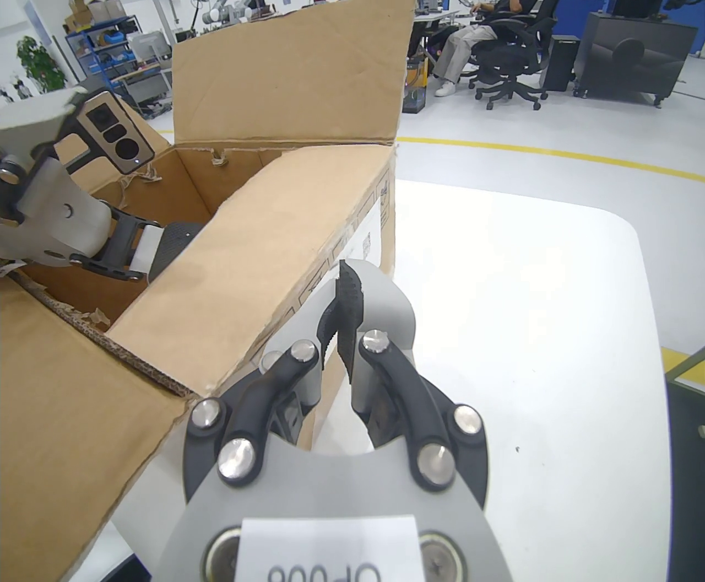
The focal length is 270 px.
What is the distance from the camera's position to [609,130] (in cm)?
182.6

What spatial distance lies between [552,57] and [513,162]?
1.734 m

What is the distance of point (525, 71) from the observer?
7.108 feet

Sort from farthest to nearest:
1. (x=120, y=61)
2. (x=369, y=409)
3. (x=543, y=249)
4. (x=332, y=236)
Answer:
(x=120, y=61), (x=543, y=249), (x=332, y=236), (x=369, y=409)

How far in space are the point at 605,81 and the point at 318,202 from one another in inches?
144.40

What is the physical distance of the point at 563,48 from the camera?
219.8 cm

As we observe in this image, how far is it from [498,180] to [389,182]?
1671 millimetres

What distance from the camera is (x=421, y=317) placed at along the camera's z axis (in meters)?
0.296

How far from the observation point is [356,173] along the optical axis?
20.7 cm

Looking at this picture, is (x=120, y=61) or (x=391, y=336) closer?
(x=391, y=336)

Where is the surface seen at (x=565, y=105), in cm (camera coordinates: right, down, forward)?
(207.7, -159.3, 223.8)

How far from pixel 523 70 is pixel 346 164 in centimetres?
307.1

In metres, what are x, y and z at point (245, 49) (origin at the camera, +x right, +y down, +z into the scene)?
(-0.102, -0.246, 0.274)

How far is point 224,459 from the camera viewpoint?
0.055 m

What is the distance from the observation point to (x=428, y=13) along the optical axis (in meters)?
2.481

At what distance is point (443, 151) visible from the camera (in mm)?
1878

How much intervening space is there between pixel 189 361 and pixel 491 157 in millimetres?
2127

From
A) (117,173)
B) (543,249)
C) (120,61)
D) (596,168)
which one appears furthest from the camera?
(120,61)

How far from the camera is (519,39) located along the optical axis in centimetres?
208.1

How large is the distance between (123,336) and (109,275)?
0.077 meters

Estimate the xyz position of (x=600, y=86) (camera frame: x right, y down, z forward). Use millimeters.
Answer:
(2482, -1825, 2224)

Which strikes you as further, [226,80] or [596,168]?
[596,168]

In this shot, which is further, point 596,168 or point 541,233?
point 596,168
